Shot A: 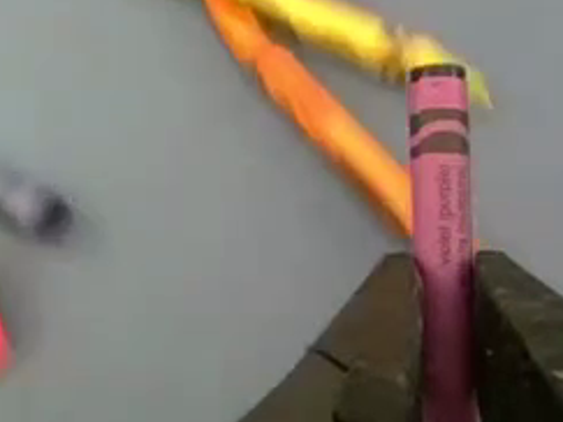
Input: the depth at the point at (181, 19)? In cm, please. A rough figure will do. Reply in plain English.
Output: The point at (181, 19) appears at a camera distance of 17cm.
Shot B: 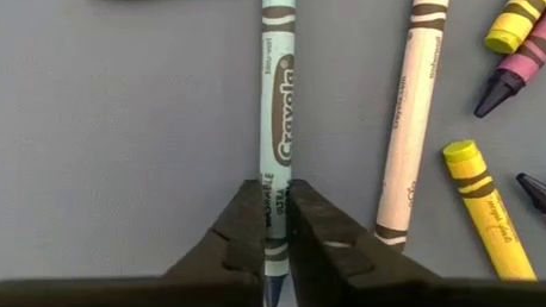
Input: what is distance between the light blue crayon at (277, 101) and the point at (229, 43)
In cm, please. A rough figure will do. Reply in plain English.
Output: The light blue crayon at (277, 101) and the point at (229, 43) are 2cm apart.
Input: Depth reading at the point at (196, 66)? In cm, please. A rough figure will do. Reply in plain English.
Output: Relative to the camera, the point at (196, 66) sits at a depth of 10cm.
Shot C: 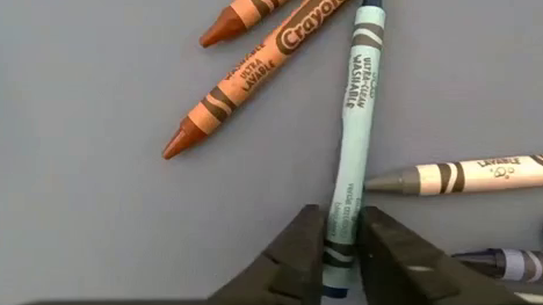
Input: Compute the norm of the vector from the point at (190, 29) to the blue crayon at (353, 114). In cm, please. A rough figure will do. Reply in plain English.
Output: The distance from the point at (190, 29) to the blue crayon at (353, 114) is 5cm.
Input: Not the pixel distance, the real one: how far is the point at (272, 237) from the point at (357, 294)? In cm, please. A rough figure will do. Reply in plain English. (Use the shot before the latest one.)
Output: The segment joining the point at (272, 237) and the point at (357, 294) has a length of 5cm.
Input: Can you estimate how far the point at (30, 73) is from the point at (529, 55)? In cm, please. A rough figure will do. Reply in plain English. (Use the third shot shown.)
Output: The segment joining the point at (529, 55) and the point at (30, 73) has a length of 14cm.
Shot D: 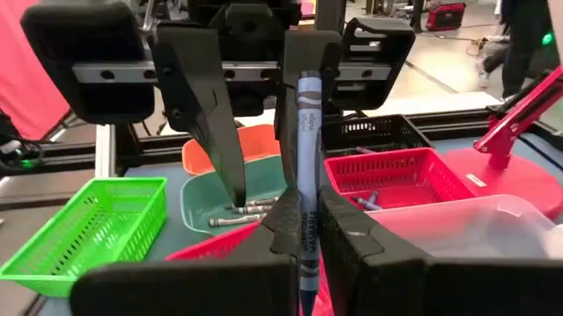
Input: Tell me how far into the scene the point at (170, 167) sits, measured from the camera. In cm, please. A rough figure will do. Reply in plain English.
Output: As far as I can tell, the point at (170, 167) is 50cm from the camera.
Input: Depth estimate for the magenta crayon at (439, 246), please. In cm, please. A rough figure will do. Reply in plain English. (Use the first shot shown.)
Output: The magenta crayon at (439, 246) sits 10cm from the camera.
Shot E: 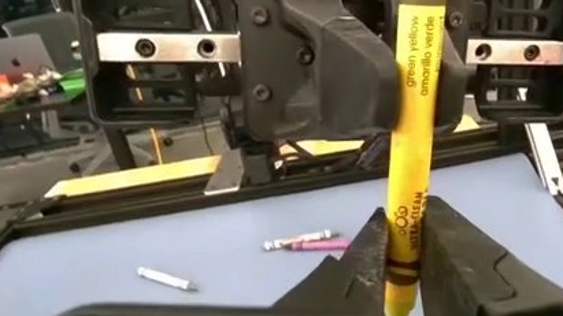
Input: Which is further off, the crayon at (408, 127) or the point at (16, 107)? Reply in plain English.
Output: Comparing how far the crayon at (408, 127) and the point at (16, 107) are from the camera, the farther is the point at (16, 107).
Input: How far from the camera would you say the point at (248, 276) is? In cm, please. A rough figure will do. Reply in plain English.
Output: The point at (248, 276) appears at a camera distance of 49cm.
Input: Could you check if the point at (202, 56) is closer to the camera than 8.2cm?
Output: no
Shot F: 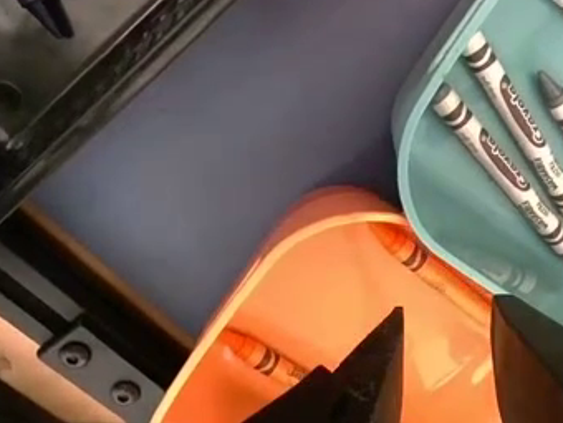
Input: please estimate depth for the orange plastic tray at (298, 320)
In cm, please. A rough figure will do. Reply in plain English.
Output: From where the picture was taken, the orange plastic tray at (298, 320) is about 20cm away.
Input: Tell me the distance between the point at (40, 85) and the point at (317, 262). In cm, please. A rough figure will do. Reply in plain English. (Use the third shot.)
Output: Between the point at (40, 85) and the point at (317, 262), the distance is 9cm.
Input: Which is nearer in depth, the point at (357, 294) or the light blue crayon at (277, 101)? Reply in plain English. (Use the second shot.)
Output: Between the point at (357, 294) and the light blue crayon at (277, 101), the one closer to the camera is the point at (357, 294).
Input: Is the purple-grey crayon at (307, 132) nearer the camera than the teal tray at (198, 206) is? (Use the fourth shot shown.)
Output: yes
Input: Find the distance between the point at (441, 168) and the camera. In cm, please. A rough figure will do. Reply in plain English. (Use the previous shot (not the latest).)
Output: In camera coordinates, the point at (441, 168) has a depth of 60cm.
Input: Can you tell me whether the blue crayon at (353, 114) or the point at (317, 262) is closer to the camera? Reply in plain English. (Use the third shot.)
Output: In the comparison between the blue crayon at (353, 114) and the point at (317, 262), the closer to the camera is the point at (317, 262).
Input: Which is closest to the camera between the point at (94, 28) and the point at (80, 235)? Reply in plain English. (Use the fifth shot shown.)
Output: Between the point at (94, 28) and the point at (80, 235), the lens is nearest to the point at (94, 28).
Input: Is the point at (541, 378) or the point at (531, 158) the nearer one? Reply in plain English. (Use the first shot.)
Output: In the depth comparison of the point at (541, 378) and the point at (531, 158), the closer one is the point at (541, 378).
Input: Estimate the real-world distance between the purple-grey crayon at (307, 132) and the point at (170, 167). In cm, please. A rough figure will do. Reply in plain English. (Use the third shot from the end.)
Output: The direct distance between the purple-grey crayon at (307, 132) and the point at (170, 167) works out to 45cm.
